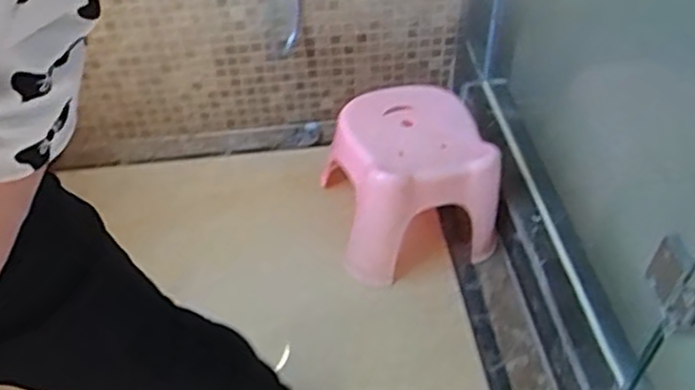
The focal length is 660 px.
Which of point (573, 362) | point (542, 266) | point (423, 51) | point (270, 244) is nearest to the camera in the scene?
point (573, 362)

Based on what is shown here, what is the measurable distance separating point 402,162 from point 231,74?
50.8 cm

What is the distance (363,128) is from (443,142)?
0.147 meters

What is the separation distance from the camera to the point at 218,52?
1388 millimetres

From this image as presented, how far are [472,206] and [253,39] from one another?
1.885 ft

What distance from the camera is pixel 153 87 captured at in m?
1.428

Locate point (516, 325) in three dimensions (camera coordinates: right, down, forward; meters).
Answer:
(0.300, 0.232, 1.166)

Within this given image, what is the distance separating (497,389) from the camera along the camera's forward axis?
1.067 metres

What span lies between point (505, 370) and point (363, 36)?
28.89 inches

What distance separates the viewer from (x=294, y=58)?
141.5 centimetres

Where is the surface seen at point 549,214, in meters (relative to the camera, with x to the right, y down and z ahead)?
(0.353, 0.033, 1.147)

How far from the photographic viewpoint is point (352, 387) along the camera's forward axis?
1.087 m

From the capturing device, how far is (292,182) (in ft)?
4.530

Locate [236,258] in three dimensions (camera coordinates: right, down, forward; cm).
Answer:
(-21.9, 12.5, 129.3)

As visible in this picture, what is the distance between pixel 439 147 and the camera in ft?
3.830

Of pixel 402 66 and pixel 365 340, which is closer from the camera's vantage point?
pixel 365 340

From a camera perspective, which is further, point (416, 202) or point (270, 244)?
point (270, 244)

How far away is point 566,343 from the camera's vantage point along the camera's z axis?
101.4 cm

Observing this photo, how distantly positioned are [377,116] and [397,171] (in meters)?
0.174

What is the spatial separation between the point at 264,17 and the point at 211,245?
18.51 inches

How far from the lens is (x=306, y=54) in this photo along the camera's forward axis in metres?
1.410

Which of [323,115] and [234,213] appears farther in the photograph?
[323,115]

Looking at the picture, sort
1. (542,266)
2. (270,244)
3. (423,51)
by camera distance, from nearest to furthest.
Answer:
(542,266) < (270,244) < (423,51)
